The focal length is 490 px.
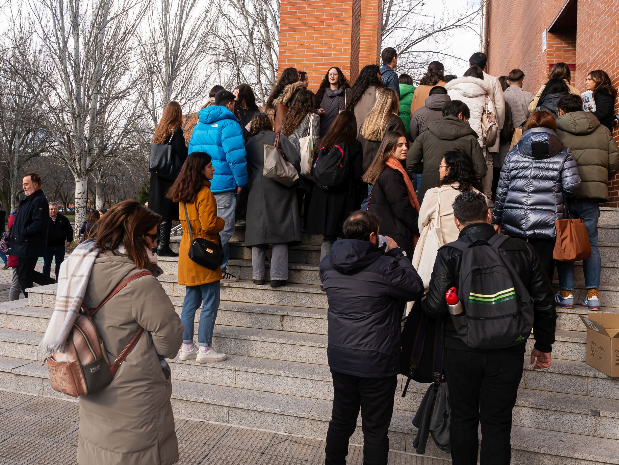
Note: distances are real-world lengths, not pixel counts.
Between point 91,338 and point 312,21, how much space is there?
302 inches

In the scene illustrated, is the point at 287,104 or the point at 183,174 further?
the point at 287,104

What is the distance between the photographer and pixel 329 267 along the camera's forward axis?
318cm

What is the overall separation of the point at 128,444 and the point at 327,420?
6.44ft

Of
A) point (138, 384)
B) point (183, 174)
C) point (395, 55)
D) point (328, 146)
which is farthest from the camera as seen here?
point (395, 55)

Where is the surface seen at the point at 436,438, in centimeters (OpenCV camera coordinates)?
(83, 135, 320)

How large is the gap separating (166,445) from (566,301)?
160 inches

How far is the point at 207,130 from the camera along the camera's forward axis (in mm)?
5483

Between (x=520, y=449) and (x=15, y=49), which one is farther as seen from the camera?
(x=15, y=49)

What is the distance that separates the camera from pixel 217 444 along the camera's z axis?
12.9 ft

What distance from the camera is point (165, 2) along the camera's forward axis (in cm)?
2210

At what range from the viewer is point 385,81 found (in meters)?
7.06

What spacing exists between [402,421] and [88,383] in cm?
254

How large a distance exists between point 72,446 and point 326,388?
210 centimetres

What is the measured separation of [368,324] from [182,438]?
206 centimetres

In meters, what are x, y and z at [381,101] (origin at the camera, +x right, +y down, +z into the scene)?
(0.83, -1.53, 5.69)

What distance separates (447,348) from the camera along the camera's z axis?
9.97ft

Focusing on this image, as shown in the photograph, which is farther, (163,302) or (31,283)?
(31,283)

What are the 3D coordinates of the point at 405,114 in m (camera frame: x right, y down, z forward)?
(1.47, -1.81, 7.52)

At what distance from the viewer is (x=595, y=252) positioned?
16.2 feet

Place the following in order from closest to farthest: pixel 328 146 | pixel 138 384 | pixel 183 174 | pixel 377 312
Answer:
1. pixel 138 384
2. pixel 377 312
3. pixel 183 174
4. pixel 328 146

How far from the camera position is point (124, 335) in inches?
93.9

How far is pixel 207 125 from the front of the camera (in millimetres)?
5503
